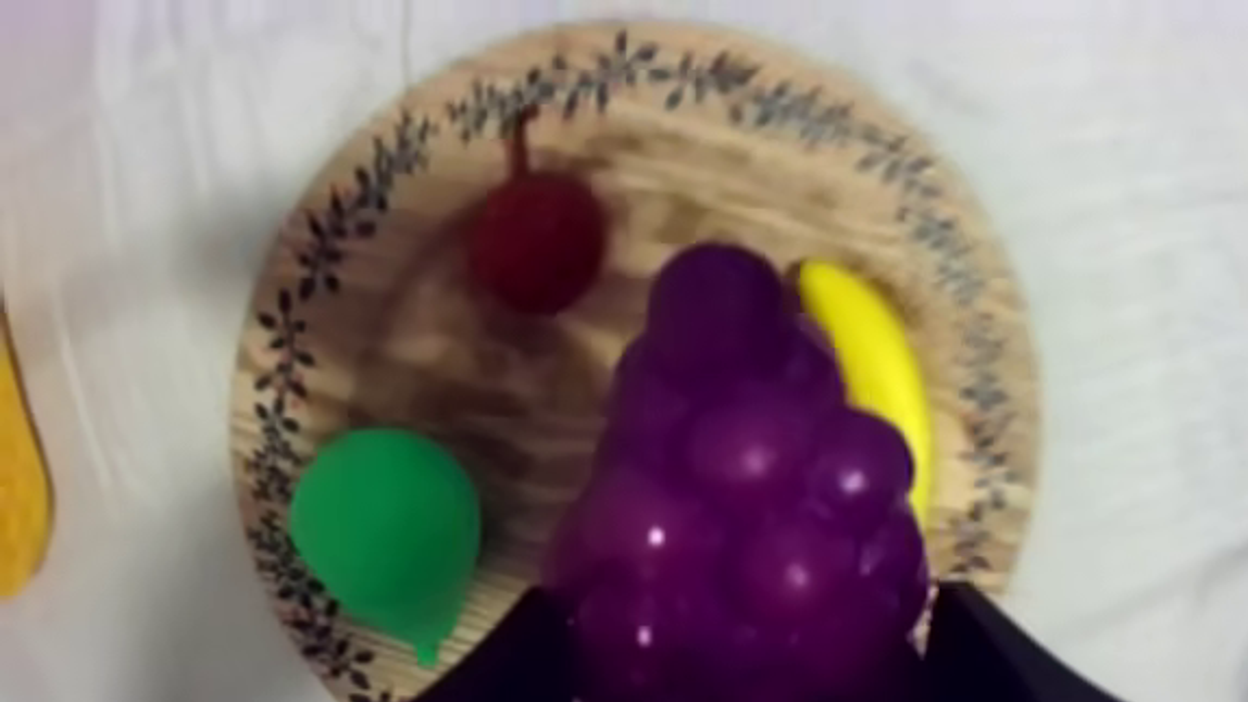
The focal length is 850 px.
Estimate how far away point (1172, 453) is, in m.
0.364
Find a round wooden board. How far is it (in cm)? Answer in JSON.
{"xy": [727, 142], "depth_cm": 30.6}
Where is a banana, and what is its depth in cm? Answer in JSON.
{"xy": [844, 305], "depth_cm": 29.9}
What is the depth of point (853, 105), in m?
0.307
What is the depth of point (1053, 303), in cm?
34.4
